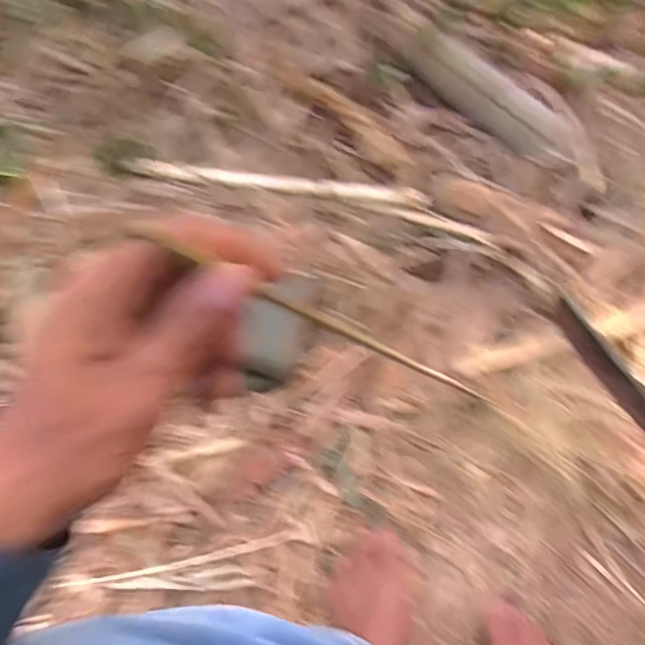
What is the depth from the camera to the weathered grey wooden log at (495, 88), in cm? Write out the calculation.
Edges: (408, 38), (574, 161)
Physical span parallel to the image plane ≈ 36.6 cm
Span in pixels = √((574 − 408)² + (161 − 38)²) = 207 px
Focal length ≈ 520 px
Depth = focal length × physical span ÷ span in pixels = 520 × 36.6 ÷ 207 = 91.9 cm
